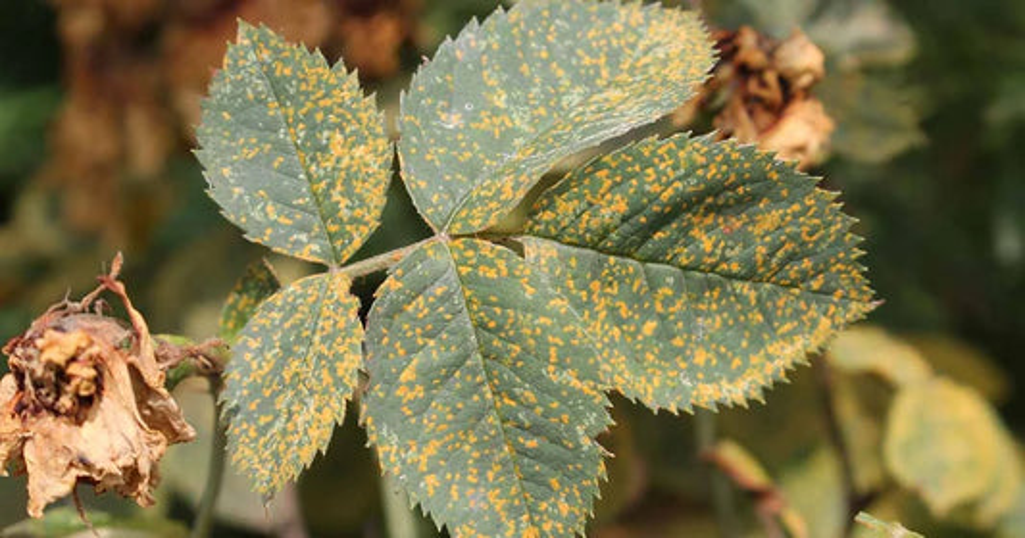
(1) distance camera the leaf midrib at pixel 695,269
Tell me briefly.
Solution: Approximately 9.0 inches.
(2) What's your best estimate of how long the leaf midrib at pixel 695,269 is? Answer in a sentence.
Solution: I'd guess 1.7 inches.
(3) How far off is the green stem at pixel 379,260 from whoever took this picture? Tell me briefly.
Solution: Roughly 8.9 inches from the viewpoint.
